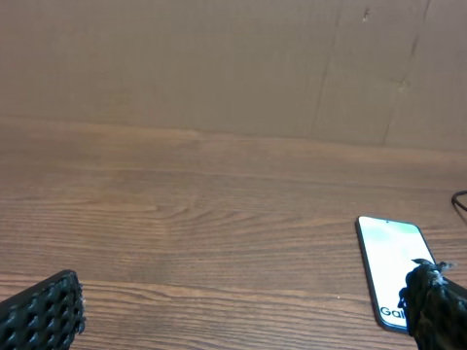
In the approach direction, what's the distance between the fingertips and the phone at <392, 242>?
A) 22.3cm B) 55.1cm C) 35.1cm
A)
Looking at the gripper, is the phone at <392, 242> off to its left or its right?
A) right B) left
A)
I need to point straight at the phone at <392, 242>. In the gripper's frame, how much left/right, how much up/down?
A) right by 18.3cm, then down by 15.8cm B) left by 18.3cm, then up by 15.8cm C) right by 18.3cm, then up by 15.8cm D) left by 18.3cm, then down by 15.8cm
A)
